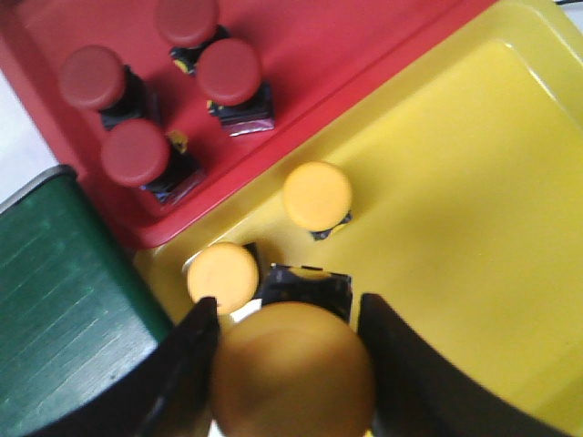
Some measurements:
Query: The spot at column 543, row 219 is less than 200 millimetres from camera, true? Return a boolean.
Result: False
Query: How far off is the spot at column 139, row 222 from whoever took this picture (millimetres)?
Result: 298
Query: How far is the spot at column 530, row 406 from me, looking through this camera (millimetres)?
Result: 290
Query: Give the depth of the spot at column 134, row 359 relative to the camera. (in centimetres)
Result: 24.7
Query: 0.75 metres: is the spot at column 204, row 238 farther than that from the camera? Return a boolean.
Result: False
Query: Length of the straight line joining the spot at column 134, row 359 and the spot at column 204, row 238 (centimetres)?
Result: 9.2
